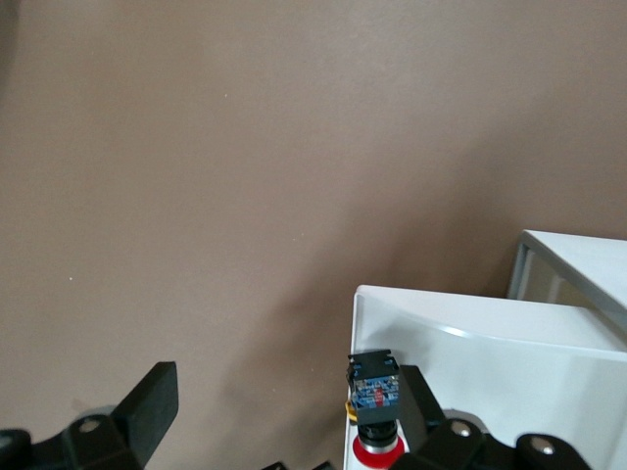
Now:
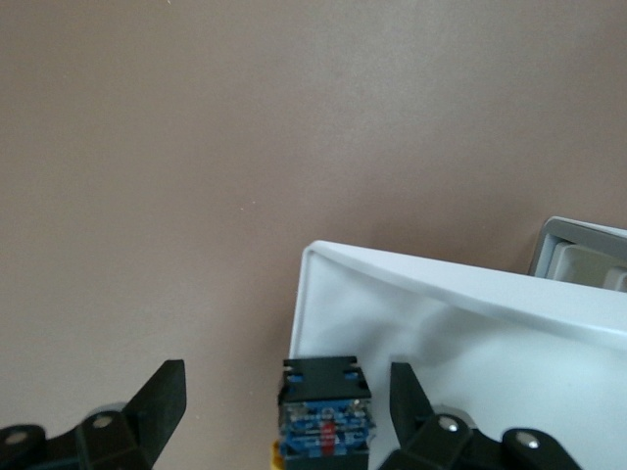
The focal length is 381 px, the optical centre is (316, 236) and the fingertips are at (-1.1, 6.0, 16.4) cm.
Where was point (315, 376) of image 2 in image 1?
[368, 364]
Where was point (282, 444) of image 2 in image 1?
[354, 402]
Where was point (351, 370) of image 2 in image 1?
[388, 358]
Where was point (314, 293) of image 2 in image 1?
[363, 315]
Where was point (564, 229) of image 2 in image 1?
[530, 241]
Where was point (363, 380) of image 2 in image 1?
[396, 364]
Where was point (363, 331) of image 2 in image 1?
[395, 334]
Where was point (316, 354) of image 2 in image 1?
[366, 350]
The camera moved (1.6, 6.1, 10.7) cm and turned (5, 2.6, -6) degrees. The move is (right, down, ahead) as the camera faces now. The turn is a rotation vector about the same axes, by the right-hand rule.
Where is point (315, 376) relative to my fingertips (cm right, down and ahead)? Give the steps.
Same point in image 1: (368, 364)
Lens distortion: small
Without the rotation = (368, 364) rotated by (-5, -2.6, 6) degrees = (336, 406)
Parallax in y = 406 - 376 = 30 px
Pixels from centre = 406 - 236 = 170 px
Depth = (focal length * move down - pixels from centre * move ahead) / parallax = (381 * 6.1 - 170 * 10.7) / 30 = (2324.1 - 1819) / 30 = 505.1 / 30 = 16.8 cm
Right of the camera = (x - centre x) * depth / focal length = (315 - 316) * 16.8 / 381 = 0.0 cm
Down from the camera = (y - centre y) * depth / focal length = (376 - 236) * 16.8 / 381 = 6.2 cm
Offset = (right, down, depth) - fingertips = (0.0, 6.2, 16.8) - (-1.1, 6.0, 16.4) = (1.1, 0.2, 0.4) cm
Between the fingers? yes
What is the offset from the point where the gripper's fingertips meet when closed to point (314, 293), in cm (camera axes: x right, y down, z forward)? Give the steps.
Same point in image 1: (363, 315)
Lens distortion: small
Without the rotation = (363, 315) rotated by (-5, -2.6, 6) degrees = (336, 354)
Parallax in y = 354 - 293 = 61 px
Pixels from centre = 354 - 236 = 118 px
Depth = (focal length * move down - pixels from centre * move ahead) / parallax = (381 * 6.1 - 118 * 10.7) / 61 = (2324.1 - 1262.6) / 61 = 1061.5 / 61 = 17.4 cm
Right of the camera = (x - centre x) * depth / focal length = (314 - 316) * 17.4 / 381 = -0.1 cm
Down from the camera = (y - centre y) * depth / focal length = (293 - 236) * 17.4 / 381 = 2.6 cm
Offset = (right, down, depth) - fingertips = (-0.1, 2.6, 17.4) - (-1.1, 6.0, 16.4) = (1.0, -3.4, 1.0) cm
Between the fingers? no
